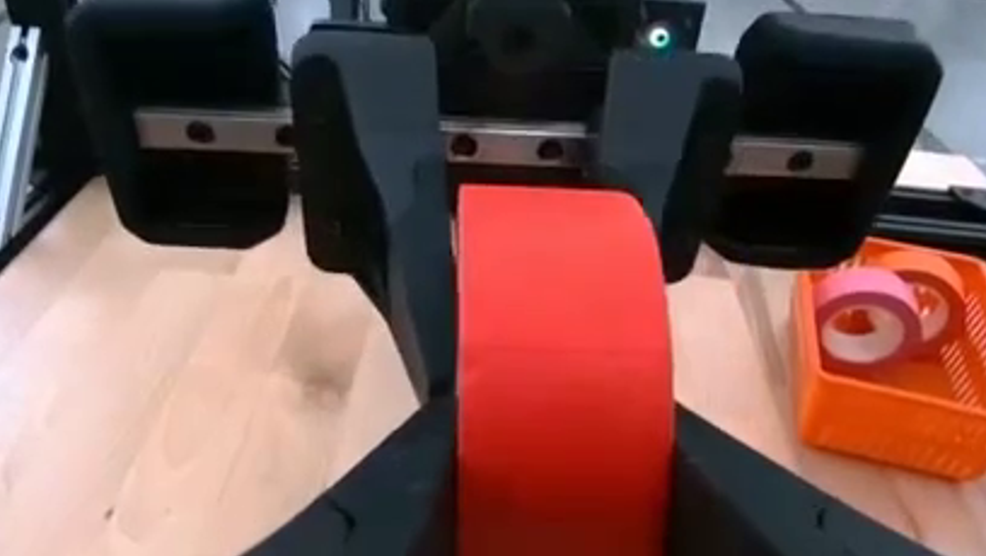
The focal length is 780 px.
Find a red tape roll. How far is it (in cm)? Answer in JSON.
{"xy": [566, 417], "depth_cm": 8.8}
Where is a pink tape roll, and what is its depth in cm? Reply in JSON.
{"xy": [866, 349], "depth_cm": 44.9}
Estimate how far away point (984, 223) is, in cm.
60.0
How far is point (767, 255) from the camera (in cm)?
19.5
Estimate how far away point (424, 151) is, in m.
0.151
